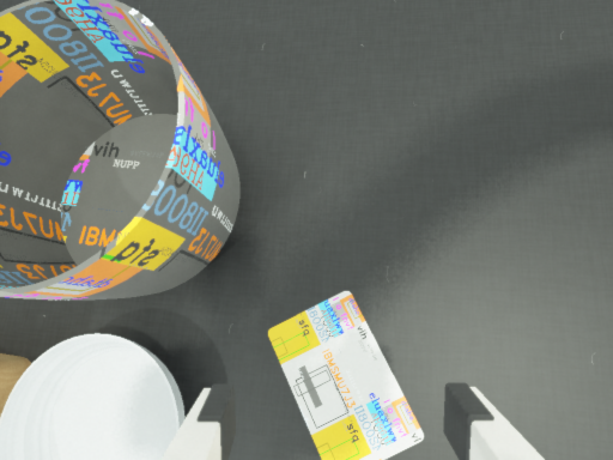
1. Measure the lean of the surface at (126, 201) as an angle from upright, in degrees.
90
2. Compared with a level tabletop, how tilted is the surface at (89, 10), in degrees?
90
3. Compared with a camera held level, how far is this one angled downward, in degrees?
74
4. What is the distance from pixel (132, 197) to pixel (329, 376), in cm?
17
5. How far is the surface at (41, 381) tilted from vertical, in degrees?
20
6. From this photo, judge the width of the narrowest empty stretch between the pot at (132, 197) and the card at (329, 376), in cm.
6
